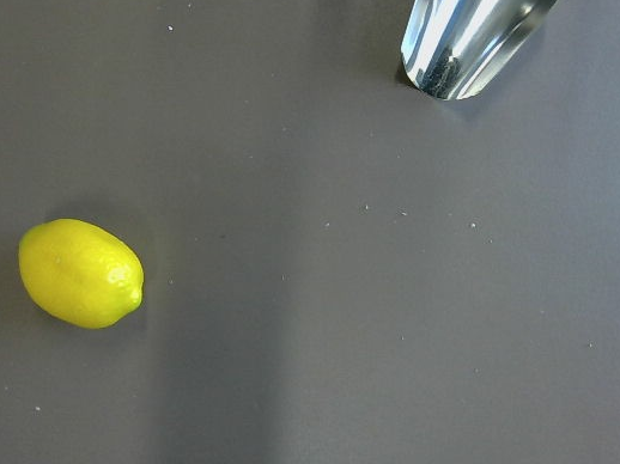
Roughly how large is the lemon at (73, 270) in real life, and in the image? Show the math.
True span ≈ 8.6 cm
Endpoints: (19, 247), (140, 299)
Span in pixels = √((140 − 19)² + (299 − 247)²) = 132 px
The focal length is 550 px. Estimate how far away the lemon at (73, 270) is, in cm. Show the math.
Distance from the camera = focal length × true span ÷ span in pixels = 550 × 8.6 ÷ 132 = 35.8 cm
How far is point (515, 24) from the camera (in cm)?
39.5
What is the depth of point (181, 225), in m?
0.408
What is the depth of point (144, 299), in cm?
40.5
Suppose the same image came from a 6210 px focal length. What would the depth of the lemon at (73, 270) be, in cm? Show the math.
Distance from the camera = focal length × true span ÷ span in pixels = 6210 × 8.6 ÷ 132 = 404.6 cm
